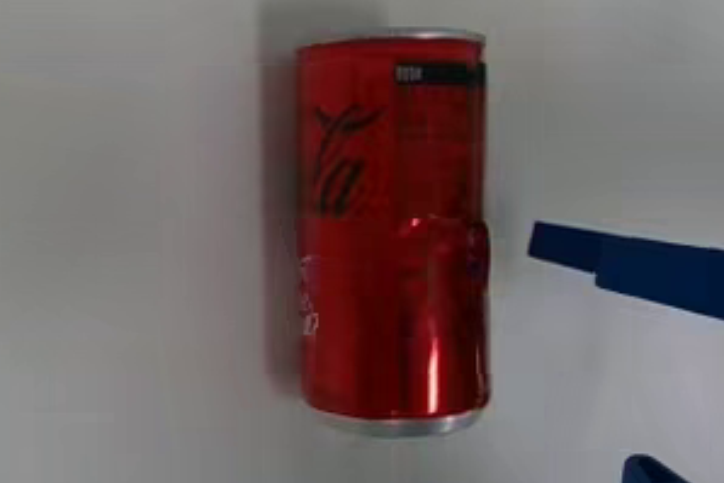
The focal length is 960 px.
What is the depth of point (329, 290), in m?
0.253
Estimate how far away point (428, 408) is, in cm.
24.7
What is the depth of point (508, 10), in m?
0.345
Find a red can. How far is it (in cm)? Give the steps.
Pixel: (392, 243)
Edge pixels: (390, 32), (396, 433)
Span in the image = sqrt((396 - 390)**2 + (433 - 32)**2) = 401 px
Physical span ~ 10.3 cm
Depth = focal length * physical span / span in the image = 960 * 10.3 / 401 = 24.7 cm
